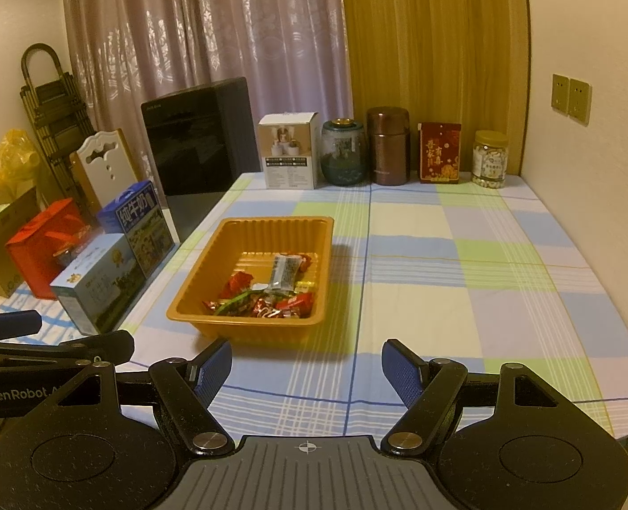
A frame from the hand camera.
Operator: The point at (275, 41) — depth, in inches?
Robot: About 58.1 in
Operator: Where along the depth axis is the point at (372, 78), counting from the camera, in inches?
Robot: About 30.7 in
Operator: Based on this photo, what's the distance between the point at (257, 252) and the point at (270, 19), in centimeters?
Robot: About 145.2 cm
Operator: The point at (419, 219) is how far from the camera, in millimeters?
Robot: About 689 mm
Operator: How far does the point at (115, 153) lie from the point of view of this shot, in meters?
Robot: About 1.396 m
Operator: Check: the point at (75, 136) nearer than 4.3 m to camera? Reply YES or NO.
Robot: YES
